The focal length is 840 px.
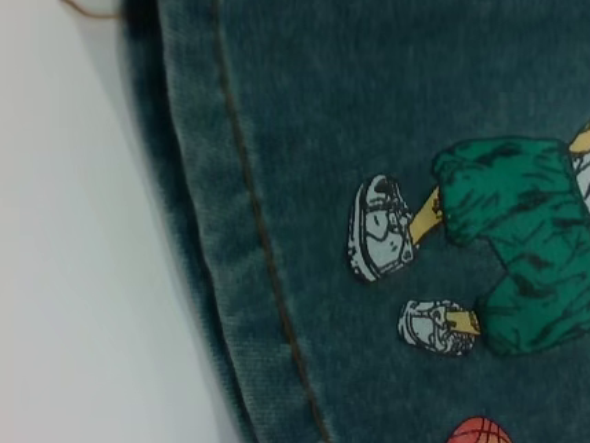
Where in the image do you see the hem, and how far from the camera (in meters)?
[256,306], 0.201 meters

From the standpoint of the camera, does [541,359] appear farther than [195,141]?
Yes

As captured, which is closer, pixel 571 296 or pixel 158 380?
pixel 158 380

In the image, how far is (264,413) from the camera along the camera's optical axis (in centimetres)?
19.9

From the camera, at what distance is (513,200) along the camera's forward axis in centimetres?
24.1

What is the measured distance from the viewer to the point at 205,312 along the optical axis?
0.20 meters

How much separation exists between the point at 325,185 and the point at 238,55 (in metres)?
0.04

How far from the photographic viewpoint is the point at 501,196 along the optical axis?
0.784 feet

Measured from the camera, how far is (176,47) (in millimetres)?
192

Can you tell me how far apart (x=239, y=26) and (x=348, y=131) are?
0.04 meters

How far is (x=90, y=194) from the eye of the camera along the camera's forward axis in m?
0.19

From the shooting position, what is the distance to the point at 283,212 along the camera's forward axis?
20.6 cm

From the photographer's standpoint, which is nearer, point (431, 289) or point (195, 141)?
point (195, 141)

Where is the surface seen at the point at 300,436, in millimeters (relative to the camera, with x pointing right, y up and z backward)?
(1, -52, -201)

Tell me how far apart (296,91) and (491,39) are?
2.65 inches

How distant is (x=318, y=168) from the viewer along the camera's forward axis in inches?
8.33

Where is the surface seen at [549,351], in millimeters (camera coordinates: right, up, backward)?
(73, -37, -241)

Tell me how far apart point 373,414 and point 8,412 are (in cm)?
8.7
